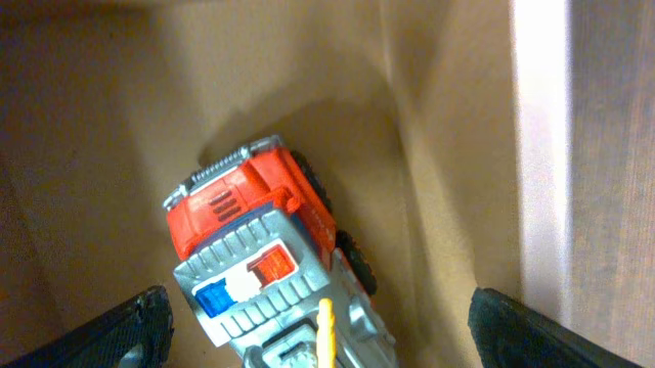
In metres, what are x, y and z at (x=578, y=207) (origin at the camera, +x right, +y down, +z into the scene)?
(0.144, 0.014, 0.186)

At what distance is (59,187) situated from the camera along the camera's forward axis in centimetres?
15.6

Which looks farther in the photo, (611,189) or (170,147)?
(611,189)

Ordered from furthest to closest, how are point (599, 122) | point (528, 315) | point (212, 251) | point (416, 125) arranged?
point (599, 122) > point (416, 125) > point (212, 251) > point (528, 315)

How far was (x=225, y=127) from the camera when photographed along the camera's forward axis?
0.158 meters

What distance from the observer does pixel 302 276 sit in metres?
0.104

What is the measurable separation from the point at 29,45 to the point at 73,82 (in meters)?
0.021

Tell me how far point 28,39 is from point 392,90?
163mm

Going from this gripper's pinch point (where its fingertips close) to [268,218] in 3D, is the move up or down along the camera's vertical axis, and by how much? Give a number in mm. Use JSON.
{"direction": "up", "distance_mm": 24}

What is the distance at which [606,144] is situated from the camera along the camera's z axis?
18.1cm

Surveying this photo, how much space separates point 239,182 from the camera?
0.379 feet

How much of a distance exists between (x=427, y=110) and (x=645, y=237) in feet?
0.575

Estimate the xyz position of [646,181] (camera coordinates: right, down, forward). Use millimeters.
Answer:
(183, -1, 188)

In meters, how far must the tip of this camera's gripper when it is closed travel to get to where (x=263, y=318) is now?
0.024

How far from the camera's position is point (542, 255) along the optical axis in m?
0.079

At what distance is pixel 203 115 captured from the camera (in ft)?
0.513

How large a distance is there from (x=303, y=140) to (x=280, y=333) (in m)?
0.089

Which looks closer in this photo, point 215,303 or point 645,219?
point 215,303

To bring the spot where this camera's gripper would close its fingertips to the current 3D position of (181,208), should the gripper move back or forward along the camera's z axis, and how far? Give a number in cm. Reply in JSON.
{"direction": "forward", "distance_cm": 2.1}

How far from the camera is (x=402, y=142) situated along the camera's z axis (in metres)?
0.161

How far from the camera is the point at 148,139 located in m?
0.156

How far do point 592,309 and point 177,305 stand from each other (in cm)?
24.0

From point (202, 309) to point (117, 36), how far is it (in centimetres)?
12.5

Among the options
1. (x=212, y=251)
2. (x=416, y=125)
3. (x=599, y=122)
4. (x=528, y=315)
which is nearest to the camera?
(x=528, y=315)

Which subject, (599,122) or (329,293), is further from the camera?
(599,122)

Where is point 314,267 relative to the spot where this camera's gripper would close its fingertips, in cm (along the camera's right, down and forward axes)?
(-0.3, -0.8, 0.9)

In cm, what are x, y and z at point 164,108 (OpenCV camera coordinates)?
(-7.5, -3.5, 15.4)
